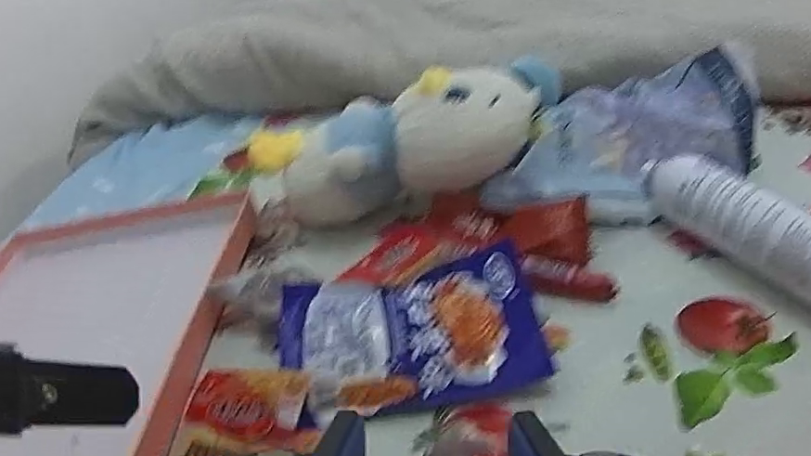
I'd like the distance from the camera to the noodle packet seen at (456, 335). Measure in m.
That's 0.447 metres.
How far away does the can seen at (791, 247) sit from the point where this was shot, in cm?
42.9 centimetres, roughly.
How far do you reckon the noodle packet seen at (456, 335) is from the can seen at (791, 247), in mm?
Just about 239 millimetres.
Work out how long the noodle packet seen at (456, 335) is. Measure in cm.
Roughly 17.5 centimetres.
